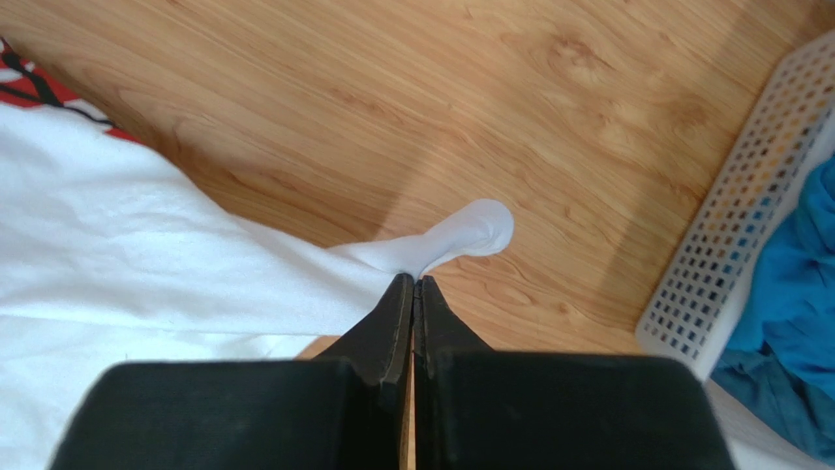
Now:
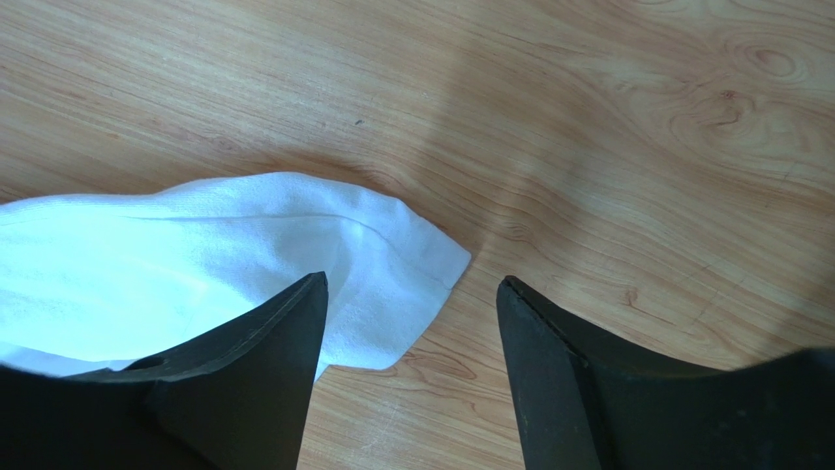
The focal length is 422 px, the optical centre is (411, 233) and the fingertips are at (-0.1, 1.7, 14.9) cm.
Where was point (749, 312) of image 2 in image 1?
[614, 221]
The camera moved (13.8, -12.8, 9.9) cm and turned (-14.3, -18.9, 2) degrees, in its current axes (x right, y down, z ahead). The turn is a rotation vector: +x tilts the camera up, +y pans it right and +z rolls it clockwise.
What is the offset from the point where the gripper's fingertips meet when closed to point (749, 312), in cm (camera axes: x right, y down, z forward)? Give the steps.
Match in image 1: (614, 221)
Lens distortion: small
Without the rotation = (614, 221) rotated by (14.3, 18.9, -2) degrees = (842, 80)
Disparity in y = 80 - 312 = -232 px
Pixels from centre = 80 - 233 = -153 px
Depth = (focal length · move down - pixels from centre · move ahead) / disparity = (422 · (-12.8) - (-153) · 9.9) / (-232) = (-5401.6 - (-1514.7)) / (-232) = -3886.9 / (-232) = 16.8 cm
Right of the camera ≈ 13.6 cm
Down from the camera ≈ 3.2 cm
Offset = (right, down, depth) - fingertips = (13.6, 3.2, 16.8) - (-0.1, 1.7, 14.9) = (13.7, 1.5, 1.9) cm
Would the fingertips close on that exact spot? no
